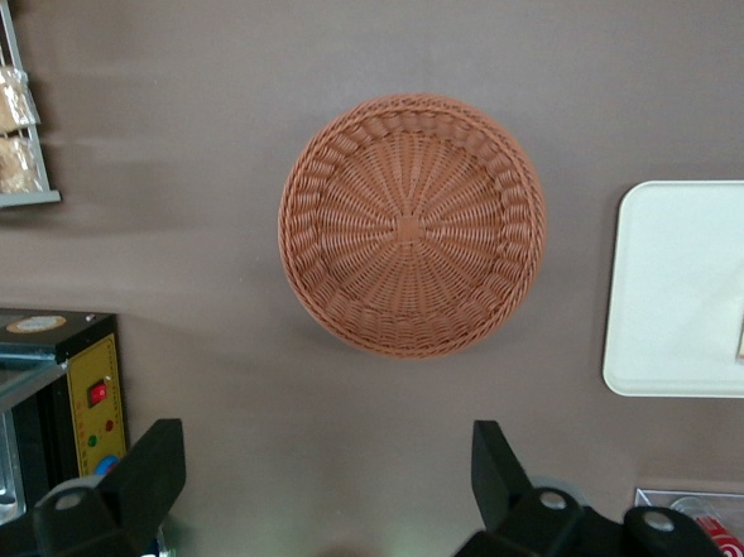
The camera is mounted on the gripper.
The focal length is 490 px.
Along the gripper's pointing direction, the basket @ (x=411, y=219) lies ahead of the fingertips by 42.3 centimeters.
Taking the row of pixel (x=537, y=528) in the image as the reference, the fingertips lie above it.
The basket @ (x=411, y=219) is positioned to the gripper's right.
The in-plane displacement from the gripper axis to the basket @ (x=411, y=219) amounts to 6.4 centimeters right and 4.3 centimeters up.
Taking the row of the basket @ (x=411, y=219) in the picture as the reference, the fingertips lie below it.
